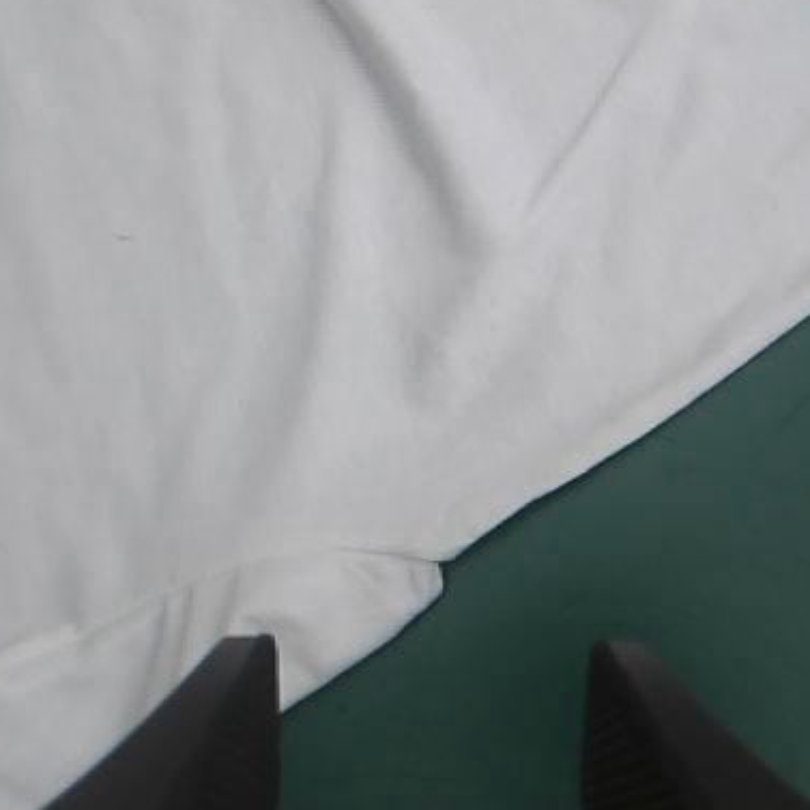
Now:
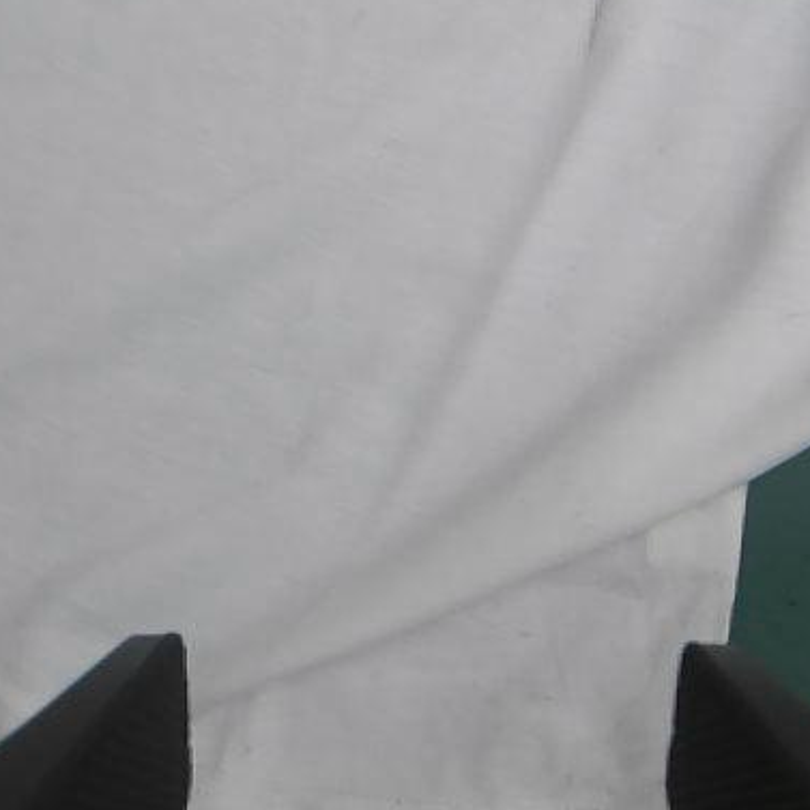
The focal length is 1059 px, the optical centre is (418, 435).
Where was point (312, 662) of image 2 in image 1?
out of view
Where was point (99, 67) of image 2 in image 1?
[54, 389]
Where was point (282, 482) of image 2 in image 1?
hidden
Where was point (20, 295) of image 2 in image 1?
out of view
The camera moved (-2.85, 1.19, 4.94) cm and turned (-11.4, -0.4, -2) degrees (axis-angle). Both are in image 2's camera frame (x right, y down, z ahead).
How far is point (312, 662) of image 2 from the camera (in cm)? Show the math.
In image 1: out of view, so can't triangulate
Depth ≈ 27.4 cm
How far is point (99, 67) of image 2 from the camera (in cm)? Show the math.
In image 1: (54, 389)
Lens distortion: small
Corrected for the turn = (54, 389) rotated by (11.4, 0.4, 2) degrees = (57, 160)
Parallax in y = 160 - 67 = 93 px
Pixels from centre = 160 - 435 = -275 px
Depth = (focal length · move down - pixels from centre · move ahead) / parallax = (1059 · 1.19 - (-275) · 4.94) / 93 = (1260.21 - (-1358.5)) / 93 = 2618.71 / 93 = 28.2 cm
